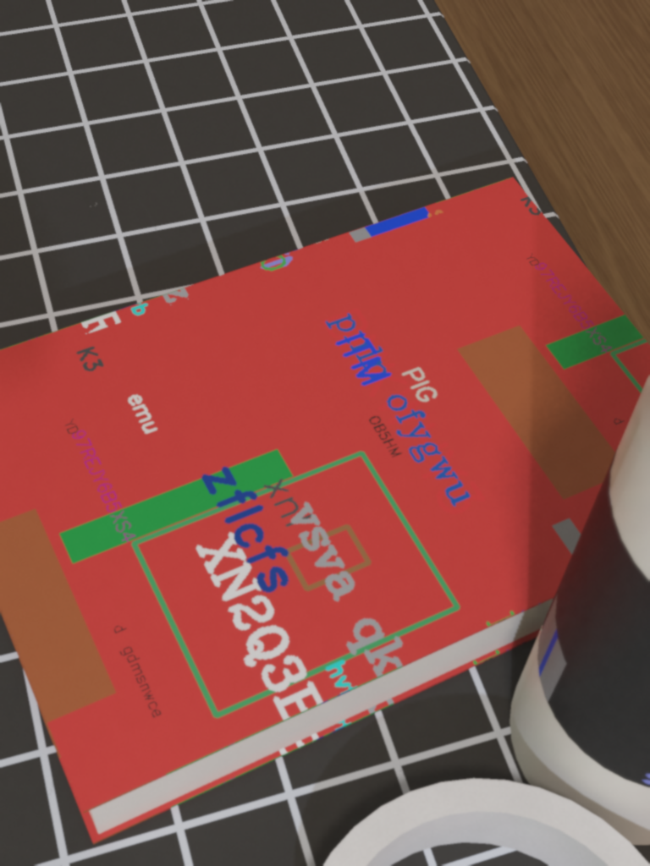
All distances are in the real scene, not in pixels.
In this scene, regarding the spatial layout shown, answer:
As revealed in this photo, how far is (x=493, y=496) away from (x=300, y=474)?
0.054m

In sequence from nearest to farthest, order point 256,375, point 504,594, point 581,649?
point 581,649, point 504,594, point 256,375

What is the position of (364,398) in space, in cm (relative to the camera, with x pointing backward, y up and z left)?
(-36.8, 1.0, -1.1)

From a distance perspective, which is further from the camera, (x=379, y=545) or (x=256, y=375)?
(x=256, y=375)

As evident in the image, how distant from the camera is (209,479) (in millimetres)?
349

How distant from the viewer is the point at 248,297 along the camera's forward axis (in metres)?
0.388

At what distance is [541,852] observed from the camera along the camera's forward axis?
31.5 cm

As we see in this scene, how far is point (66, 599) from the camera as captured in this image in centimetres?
32.6

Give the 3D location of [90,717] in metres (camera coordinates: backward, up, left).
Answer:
(-0.308, -0.069, 0.057)

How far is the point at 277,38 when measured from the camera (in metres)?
0.498

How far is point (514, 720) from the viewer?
334 millimetres

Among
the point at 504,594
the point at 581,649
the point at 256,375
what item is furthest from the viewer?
the point at 256,375

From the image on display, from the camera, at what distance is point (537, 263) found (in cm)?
40.2

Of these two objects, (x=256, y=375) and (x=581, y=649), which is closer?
(x=581, y=649)

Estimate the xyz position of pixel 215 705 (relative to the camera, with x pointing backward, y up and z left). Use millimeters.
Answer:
(-312, -67, 27)

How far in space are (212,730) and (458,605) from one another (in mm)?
72

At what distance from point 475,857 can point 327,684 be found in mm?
57

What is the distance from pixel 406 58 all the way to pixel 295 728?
0.928 ft

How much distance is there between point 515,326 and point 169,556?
129mm

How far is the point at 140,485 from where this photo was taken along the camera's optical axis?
1.139 ft

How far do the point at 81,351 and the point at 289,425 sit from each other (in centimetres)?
6.6

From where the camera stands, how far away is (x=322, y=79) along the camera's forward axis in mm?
485
